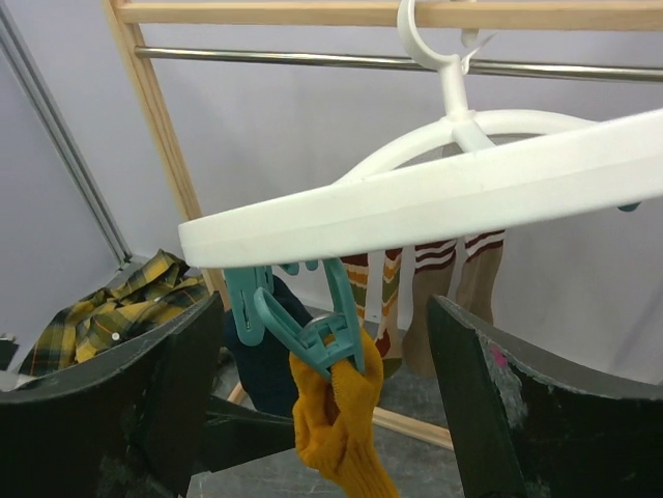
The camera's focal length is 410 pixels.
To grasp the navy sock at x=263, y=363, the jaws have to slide left.
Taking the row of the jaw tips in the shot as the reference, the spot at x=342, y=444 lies below it.
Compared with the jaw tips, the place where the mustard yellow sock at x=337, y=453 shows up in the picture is lower.
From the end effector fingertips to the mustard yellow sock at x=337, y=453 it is 6.6 cm.
